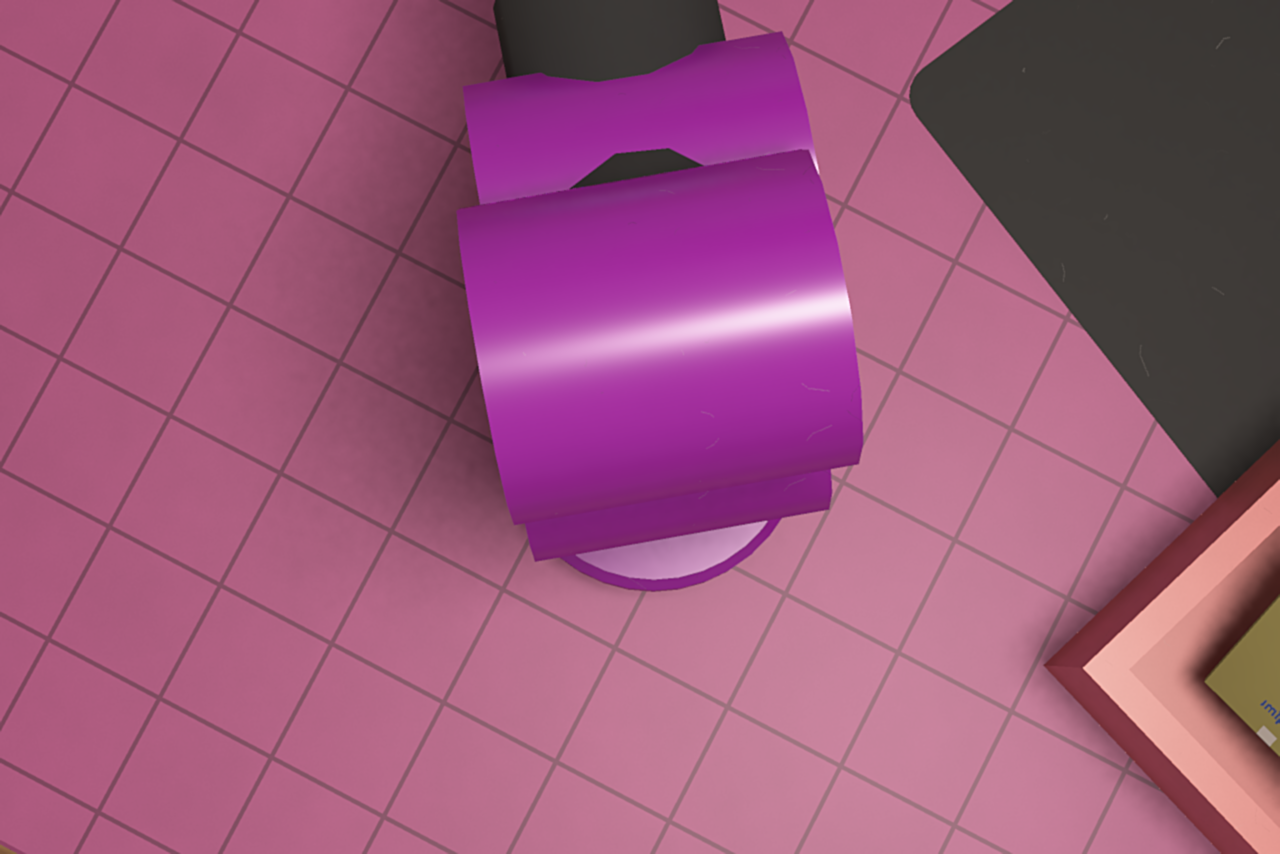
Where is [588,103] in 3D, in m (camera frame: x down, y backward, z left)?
(-0.091, -0.609, 0.015)

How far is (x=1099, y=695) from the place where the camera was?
0.79m

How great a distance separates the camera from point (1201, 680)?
0.84 m

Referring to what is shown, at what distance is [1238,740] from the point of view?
838 millimetres

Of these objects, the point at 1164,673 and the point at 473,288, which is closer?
the point at 473,288

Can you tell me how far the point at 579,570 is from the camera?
2.678 ft

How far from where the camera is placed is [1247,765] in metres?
0.84

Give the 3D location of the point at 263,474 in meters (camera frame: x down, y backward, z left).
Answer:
(0.019, -0.850, 0.148)

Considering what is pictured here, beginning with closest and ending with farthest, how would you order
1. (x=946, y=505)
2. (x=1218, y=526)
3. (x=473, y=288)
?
(x=473, y=288), (x=1218, y=526), (x=946, y=505)

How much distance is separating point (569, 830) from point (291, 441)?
18.7cm

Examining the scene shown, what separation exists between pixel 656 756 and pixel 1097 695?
0.17 meters

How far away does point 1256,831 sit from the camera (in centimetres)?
76.4

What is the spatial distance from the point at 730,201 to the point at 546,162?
70 millimetres

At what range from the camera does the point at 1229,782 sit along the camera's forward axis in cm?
76.5

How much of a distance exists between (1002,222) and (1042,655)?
0.564 feet

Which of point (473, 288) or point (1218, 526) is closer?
point (473, 288)

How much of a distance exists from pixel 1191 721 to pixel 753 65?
0.36 m

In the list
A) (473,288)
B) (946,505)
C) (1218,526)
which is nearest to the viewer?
(473,288)

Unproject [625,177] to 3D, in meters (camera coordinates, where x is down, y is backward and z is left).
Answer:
(-0.068, -0.589, 0.004)

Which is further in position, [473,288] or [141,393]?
[141,393]

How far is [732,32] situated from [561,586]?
0.23m

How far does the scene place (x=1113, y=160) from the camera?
0.86 m

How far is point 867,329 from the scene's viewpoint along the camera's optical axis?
857mm
